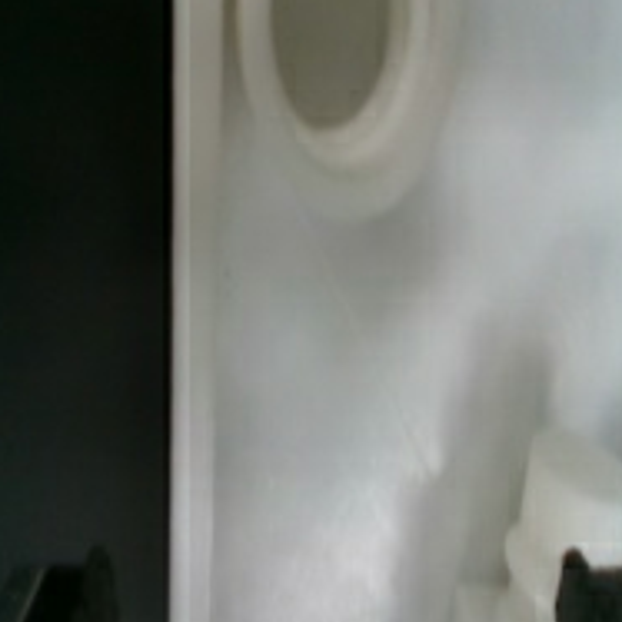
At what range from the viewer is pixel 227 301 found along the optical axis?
0.359ft

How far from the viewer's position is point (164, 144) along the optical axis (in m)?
0.102

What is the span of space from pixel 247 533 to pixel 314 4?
6.6 cm

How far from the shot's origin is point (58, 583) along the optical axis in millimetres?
72

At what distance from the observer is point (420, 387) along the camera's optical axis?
0.396ft

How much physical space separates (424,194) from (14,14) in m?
0.081

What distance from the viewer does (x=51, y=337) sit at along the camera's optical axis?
0.104m

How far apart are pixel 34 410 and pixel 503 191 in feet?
0.336

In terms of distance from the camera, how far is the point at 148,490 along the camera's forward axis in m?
0.114

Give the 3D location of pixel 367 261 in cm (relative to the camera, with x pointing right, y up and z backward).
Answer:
(1.2, 0.6, -11.3)

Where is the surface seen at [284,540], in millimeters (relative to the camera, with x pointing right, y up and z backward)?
(-6, -30, -121)

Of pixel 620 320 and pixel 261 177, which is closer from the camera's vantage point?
pixel 261 177

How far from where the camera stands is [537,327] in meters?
0.124

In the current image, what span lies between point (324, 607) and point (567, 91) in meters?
0.085

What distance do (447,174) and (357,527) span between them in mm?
50

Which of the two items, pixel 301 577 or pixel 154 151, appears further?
pixel 301 577

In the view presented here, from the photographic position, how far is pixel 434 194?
114 mm

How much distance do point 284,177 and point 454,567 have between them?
70 millimetres

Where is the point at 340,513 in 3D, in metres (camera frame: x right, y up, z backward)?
(0.007, -0.027, -0.122)

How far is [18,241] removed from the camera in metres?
0.100
